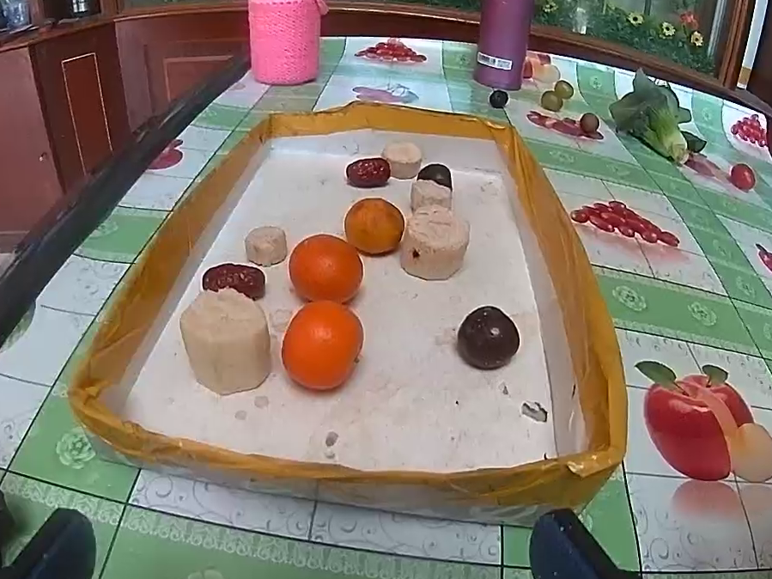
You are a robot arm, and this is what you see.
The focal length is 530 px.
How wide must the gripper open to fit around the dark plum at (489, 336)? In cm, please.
3 cm
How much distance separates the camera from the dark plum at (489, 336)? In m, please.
0.21 m
